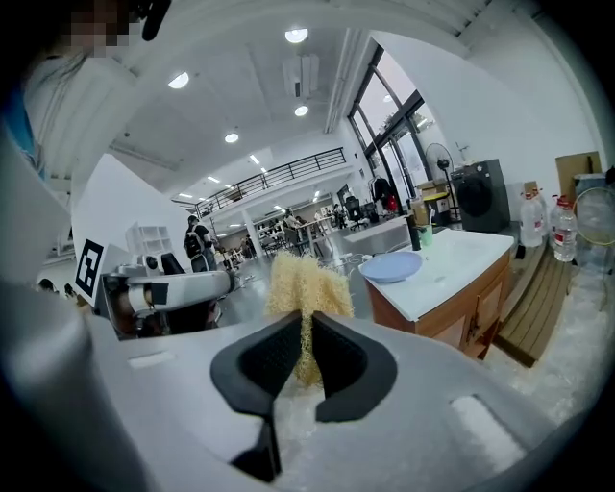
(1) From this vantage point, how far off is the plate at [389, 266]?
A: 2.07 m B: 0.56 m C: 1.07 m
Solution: B
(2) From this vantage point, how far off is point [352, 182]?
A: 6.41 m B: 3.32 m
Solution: A
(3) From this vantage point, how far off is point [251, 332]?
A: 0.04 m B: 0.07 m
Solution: B
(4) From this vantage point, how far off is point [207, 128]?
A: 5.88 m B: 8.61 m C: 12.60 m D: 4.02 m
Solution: D
